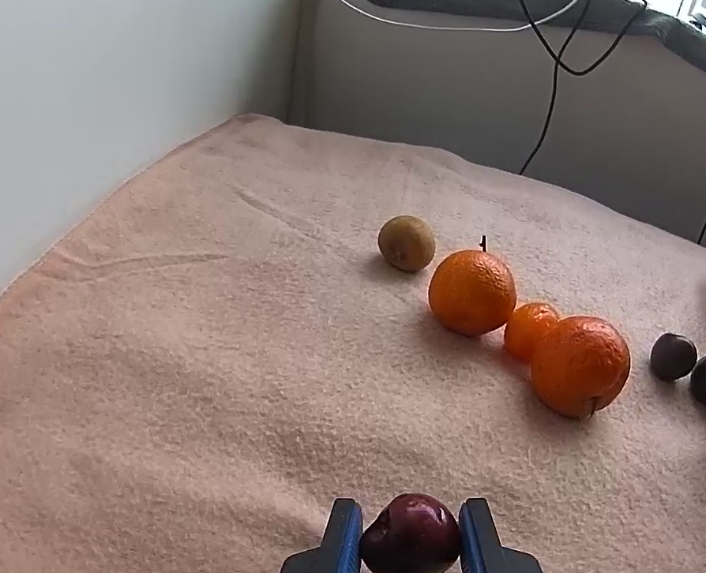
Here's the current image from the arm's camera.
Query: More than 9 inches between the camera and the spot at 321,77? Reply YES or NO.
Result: YES
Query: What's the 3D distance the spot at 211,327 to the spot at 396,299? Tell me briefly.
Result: Straight line: 3.2 inches.
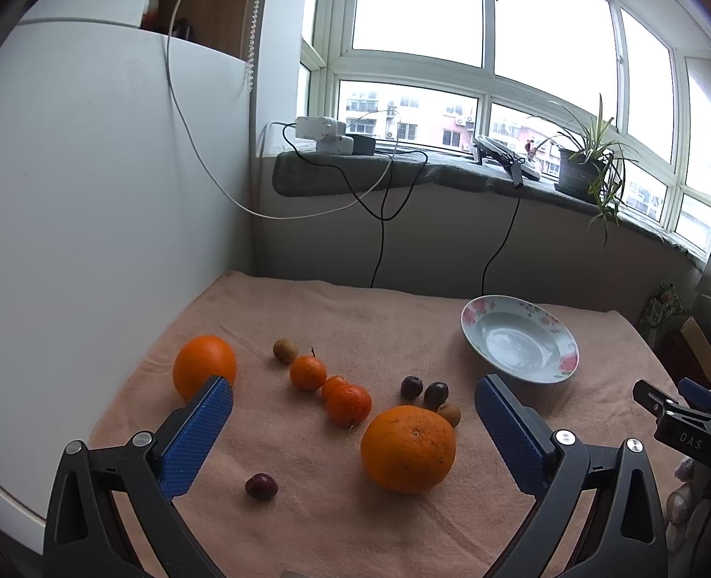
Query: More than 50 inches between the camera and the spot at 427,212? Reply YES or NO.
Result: NO
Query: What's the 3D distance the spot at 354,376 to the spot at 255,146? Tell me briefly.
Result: Straight line: 18.5 inches.
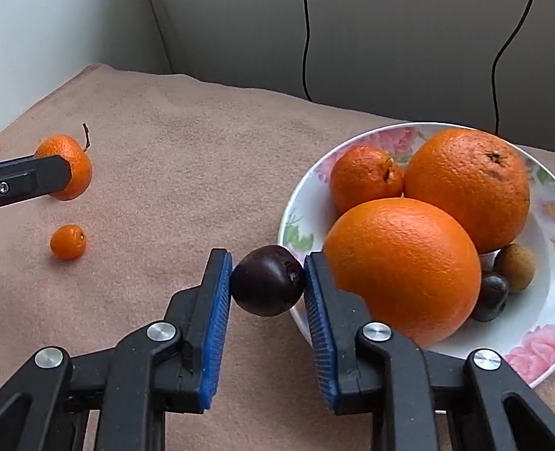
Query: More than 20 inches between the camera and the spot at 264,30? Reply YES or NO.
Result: NO
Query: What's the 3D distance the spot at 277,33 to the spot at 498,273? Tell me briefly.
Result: Straight line: 14.9 inches.
